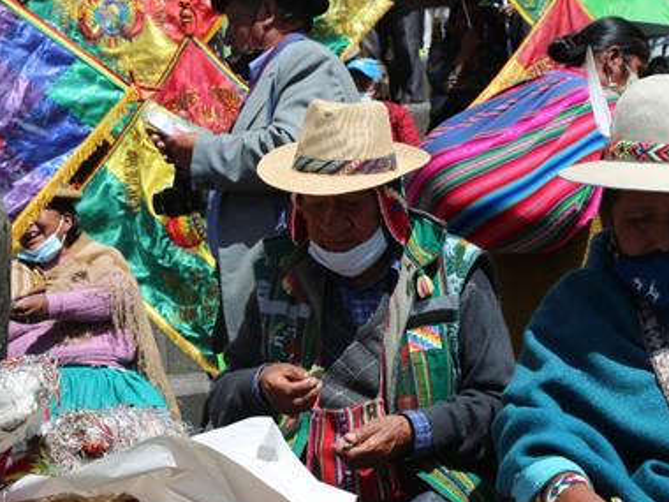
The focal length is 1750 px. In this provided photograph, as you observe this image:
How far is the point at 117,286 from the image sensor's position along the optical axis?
664 cm

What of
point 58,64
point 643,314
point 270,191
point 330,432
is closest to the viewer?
point 643,314

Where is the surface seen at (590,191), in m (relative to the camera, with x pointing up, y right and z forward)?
(0.16, 0.69, 4.78)

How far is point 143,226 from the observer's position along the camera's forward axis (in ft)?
26.5

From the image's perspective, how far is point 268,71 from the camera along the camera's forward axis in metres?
5.56

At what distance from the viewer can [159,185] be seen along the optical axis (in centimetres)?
811

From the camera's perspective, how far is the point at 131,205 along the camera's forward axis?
8060 mm

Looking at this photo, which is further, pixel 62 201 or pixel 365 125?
pixel 62 201

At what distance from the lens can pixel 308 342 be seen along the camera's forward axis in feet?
14.0

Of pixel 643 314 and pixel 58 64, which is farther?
pixel 58 64

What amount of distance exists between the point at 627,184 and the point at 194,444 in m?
1.04

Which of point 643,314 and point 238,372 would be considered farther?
point 238,372

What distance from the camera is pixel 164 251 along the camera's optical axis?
26.2 feet

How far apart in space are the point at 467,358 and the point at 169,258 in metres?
3.93

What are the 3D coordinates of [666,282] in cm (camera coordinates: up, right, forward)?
(-6, 64, 343)

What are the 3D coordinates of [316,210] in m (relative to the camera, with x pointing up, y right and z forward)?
(0.10, -0.04, 4.21)

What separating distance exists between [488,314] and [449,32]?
6941mm

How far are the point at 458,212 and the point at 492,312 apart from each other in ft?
2.07

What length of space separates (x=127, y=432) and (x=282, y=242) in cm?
137

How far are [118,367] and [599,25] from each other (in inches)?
86.0

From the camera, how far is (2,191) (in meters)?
6.82

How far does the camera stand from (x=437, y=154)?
16.0 feet

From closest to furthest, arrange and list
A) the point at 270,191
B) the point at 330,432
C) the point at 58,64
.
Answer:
the point at 330,432, the point at 270,191, the point at 58,64
